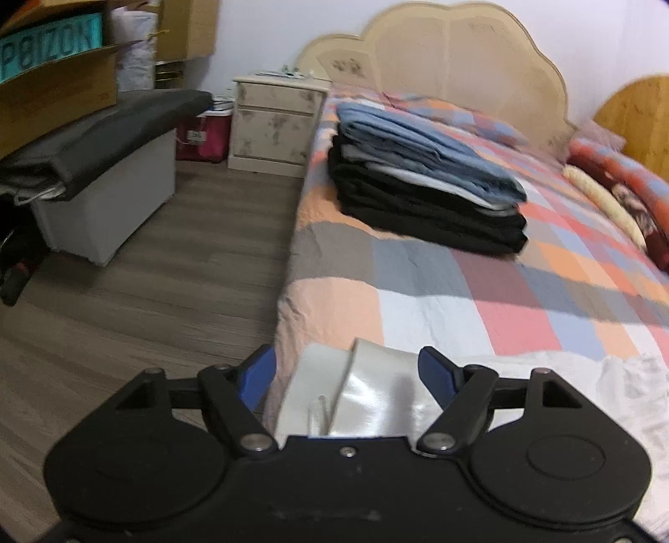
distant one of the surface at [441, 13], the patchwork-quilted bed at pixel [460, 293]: surface at [441, 13]
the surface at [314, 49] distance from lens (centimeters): 130.6
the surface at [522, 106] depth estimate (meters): 1.450
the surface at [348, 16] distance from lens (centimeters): 117.9
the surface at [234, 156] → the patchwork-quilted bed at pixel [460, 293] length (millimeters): 1270
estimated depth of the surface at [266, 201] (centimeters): 116.1
